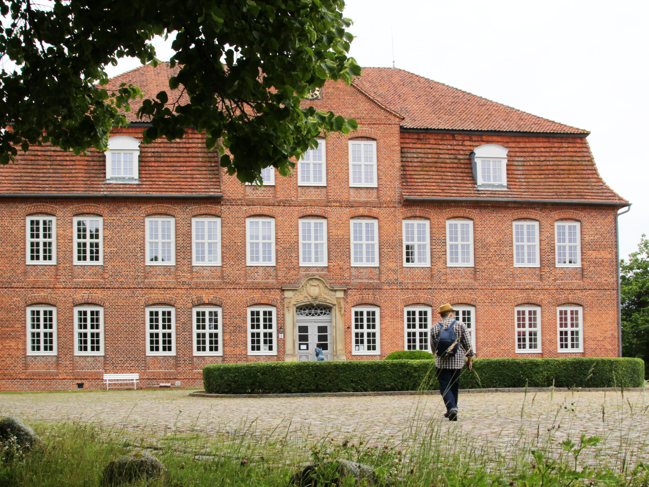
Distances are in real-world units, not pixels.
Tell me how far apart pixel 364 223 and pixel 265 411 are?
1456cm

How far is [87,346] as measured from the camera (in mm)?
25877

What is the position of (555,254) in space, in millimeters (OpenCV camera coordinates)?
(8847, 413, 28636)

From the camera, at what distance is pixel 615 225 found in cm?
2906

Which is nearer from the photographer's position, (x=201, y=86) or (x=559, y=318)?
(x=201, y=86)

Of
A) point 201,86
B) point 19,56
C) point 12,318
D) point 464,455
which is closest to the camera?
point 464,455

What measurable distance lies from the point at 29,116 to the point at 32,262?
63.0ft

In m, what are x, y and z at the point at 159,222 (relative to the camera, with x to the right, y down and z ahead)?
(-5.96, -0.76, 26.61)

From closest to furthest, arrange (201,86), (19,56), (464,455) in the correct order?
(464,455) → (201,86) → (19,56)

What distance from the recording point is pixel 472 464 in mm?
6311

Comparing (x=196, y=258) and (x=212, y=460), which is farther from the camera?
(x=196, y=258)

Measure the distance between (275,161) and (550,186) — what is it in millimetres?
23426

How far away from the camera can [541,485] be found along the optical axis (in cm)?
393

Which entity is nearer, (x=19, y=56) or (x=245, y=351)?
(x=19, y=56)

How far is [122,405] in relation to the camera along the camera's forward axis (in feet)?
53.6

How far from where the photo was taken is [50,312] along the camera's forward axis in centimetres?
2584

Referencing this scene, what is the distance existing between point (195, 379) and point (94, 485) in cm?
2090

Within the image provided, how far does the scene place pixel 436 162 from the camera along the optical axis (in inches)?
1118

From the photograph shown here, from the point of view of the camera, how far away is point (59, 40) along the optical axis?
8.08m

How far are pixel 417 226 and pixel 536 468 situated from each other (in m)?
23.8

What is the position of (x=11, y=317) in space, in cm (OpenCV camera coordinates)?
(-1093, 258, 2556)

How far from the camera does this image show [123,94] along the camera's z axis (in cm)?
897

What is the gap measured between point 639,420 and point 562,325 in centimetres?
1857
